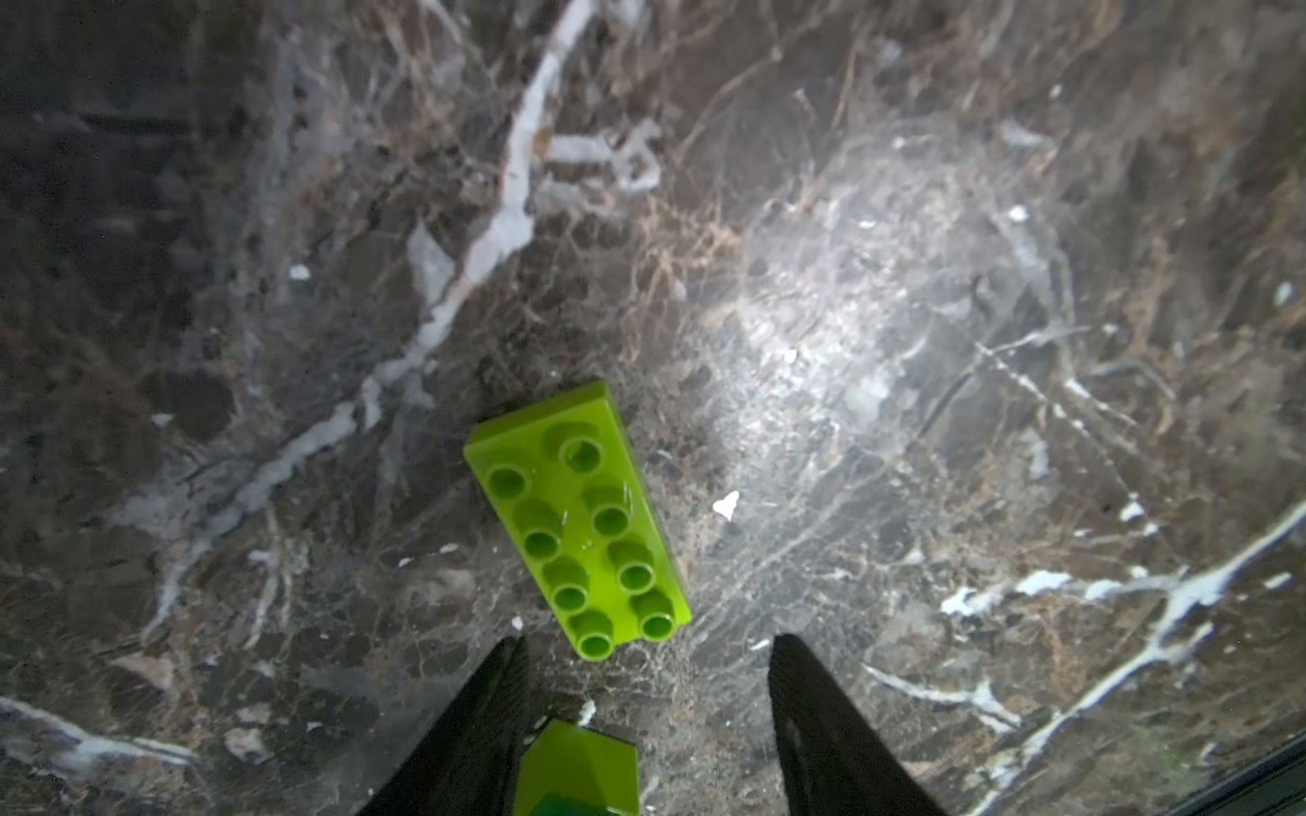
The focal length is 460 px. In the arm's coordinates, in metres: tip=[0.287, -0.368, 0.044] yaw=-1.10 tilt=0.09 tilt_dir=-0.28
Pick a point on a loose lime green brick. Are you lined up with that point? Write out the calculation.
Loose lime green brick: pixel (576, 518)
Where the gripper would land: (638, 599)
Offset right in the image: about -0.013 m
Offset up in the image: about 0.021 m
Image right, in the arm's axes = (cos(yaw), sin(yaw)) = (cos(-1.10), sin(-1.10)) = (0.454, -0.891)
Image up, in the arm's axes = (-sin(yaw), cos(yaw)) = (0.891, 0.454)
Move = offset right * image right + offset up * image up = -0.013 * (0.454, -0.891) + 0.021 * (0.891, 0.454) = (0.013, 0.021) m
Goal = tip + move = (0.287, -0.368) + (0.013, 0.021) = (0.300, -0.347) m
Distance to move = sqrt(0.013^2 + 0.021^2) = 0.025 m
Lined up (within 0.02 m)? 0.025 >= 0.02, so no
